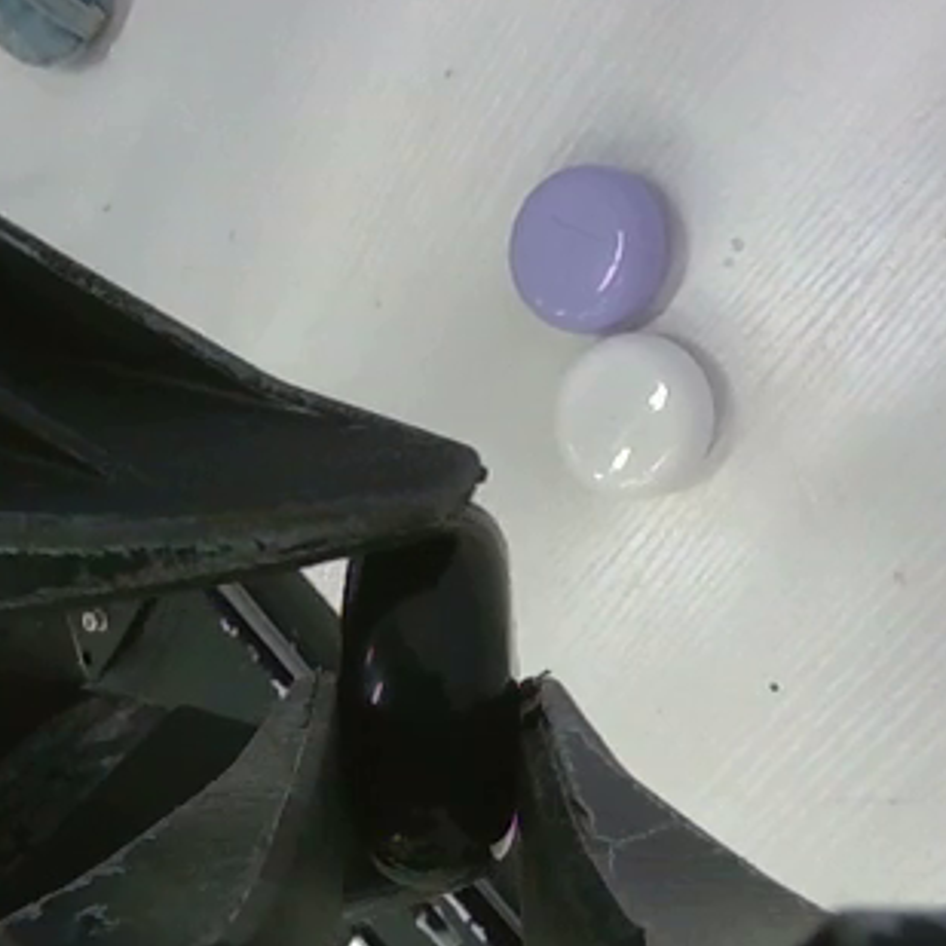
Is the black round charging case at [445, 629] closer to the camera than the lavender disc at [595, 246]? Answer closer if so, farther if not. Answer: Closer
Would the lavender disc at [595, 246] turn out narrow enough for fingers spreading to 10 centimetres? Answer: Yes
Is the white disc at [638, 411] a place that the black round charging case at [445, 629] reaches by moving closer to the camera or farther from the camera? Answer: Farther
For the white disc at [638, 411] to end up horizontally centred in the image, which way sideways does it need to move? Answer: Left
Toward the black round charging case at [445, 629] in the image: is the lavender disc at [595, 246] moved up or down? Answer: Down
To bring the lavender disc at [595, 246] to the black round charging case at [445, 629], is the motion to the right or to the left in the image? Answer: Left
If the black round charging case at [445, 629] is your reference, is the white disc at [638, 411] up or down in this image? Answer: Up
